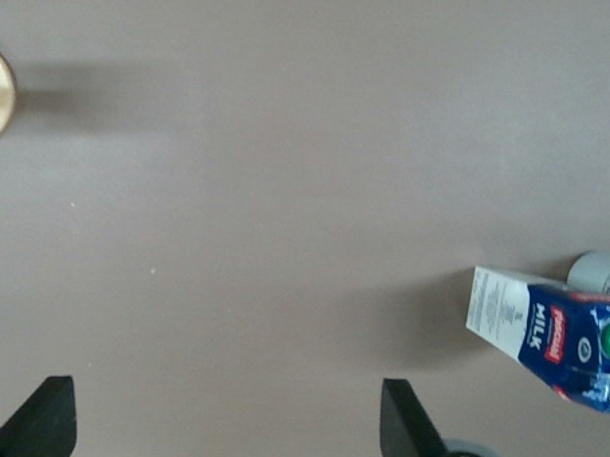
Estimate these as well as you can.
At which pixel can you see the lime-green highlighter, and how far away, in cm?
I can't tell, because I don't see any lime-green highlighter.
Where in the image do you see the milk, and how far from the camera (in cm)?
[571, 342], 41.2 cm
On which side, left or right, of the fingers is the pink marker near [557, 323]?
No pink marker in view, so I can't say.
